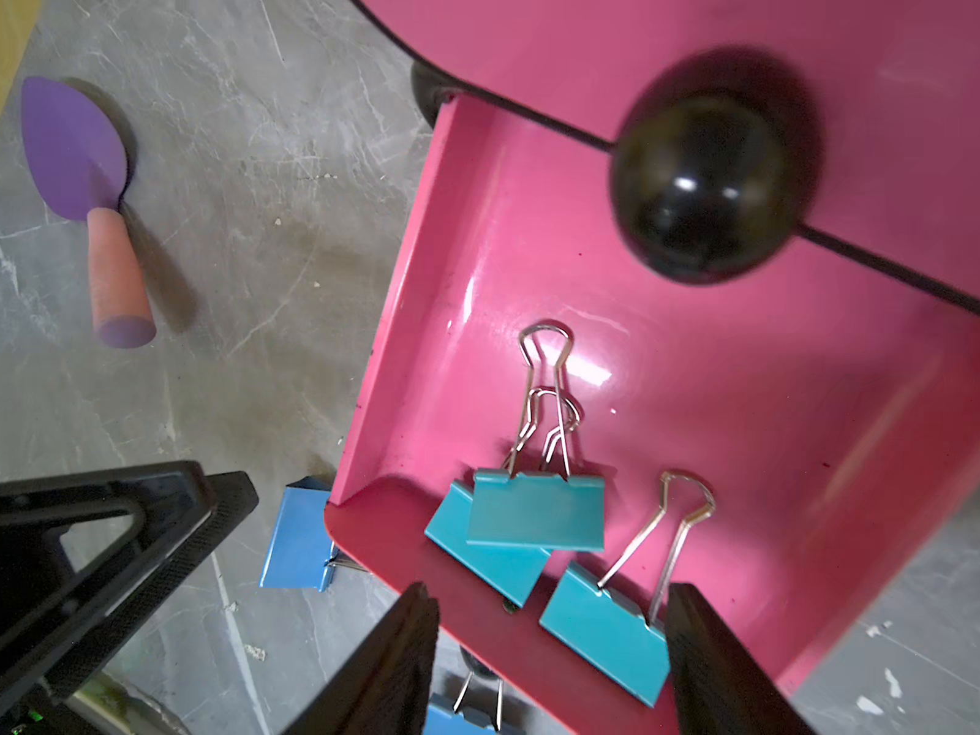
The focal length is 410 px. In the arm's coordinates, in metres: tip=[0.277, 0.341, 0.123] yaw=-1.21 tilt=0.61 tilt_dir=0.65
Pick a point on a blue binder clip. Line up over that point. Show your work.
Blue binder clip: at (595, 618)
Going straight down, the gripper lands at: (577, 532)
Gap right in the picture ~ 0.005 m
Gap up in the picture ~ -0.034 m
Picture right, in the arm's axes = (cos(yaw), sin(yaw)) = (cos(-1.21), sin(-1.21)) = (0.353, -0.936)
Picture up, in the arm's axes = (-sin(yaw), cos(yaw)) = (0.936, 0.353)
Move = gap right * picture right + gap up * picture up = 0.005 * (0.353, -0.936) + (-0.034) * (0.936, 0.353) = (-0.030, -0.017) m
Target = tip + move = (0.277, 0.341) + (-0.030, -0.017) = (0.247, 0.324) m
Distance to move = sqrt((-0.030)**2 + (-0.017)**2) = 0.034 m
Lined up already (within 0.02 m)? 0.034 >= 0.02, so no
